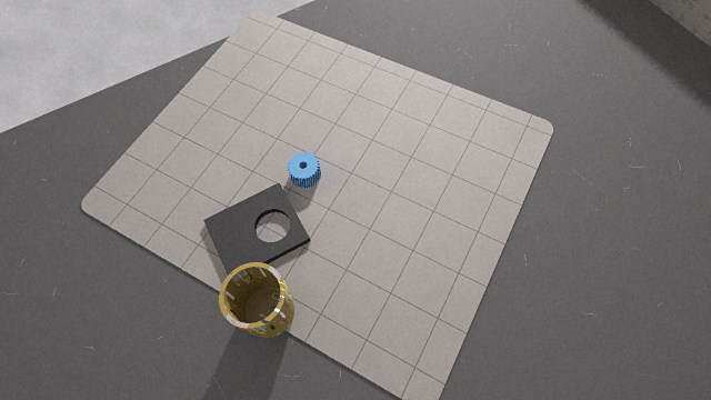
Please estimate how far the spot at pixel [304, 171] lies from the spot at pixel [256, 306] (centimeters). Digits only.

14.0

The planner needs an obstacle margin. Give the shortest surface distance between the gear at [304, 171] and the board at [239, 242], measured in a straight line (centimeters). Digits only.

1.3

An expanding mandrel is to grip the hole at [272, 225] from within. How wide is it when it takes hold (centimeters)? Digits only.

3.6

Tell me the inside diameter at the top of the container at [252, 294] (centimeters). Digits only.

4.5

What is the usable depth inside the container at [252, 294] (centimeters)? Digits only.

5.7

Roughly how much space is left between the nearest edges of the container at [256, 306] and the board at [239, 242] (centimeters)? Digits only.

1.8

